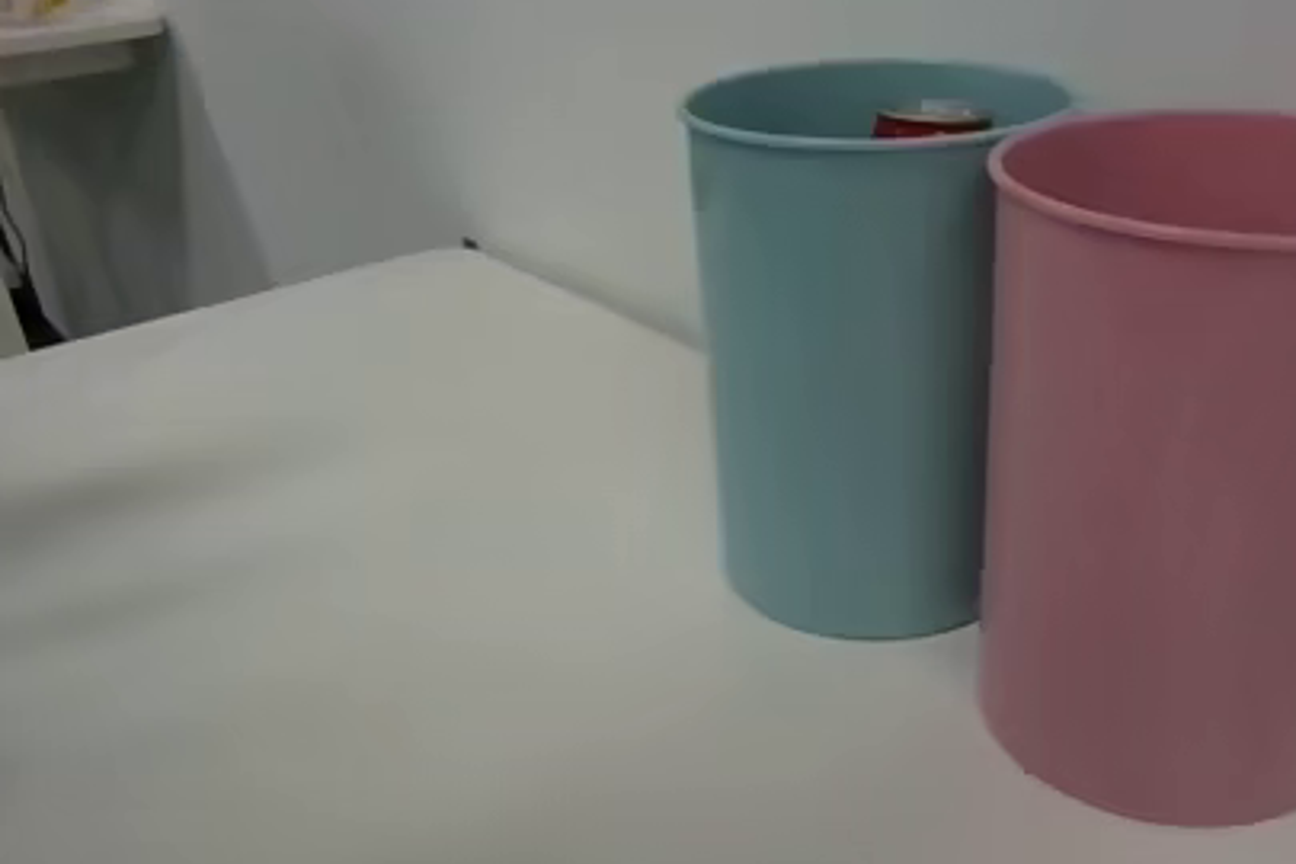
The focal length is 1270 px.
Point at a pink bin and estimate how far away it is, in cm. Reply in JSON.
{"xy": [1233, 504], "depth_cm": 38.8}
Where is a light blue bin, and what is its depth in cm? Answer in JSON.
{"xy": [849, 382], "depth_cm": 49.9}
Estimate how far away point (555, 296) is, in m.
0.968
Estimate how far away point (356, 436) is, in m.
0.771
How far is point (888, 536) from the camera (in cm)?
53.6
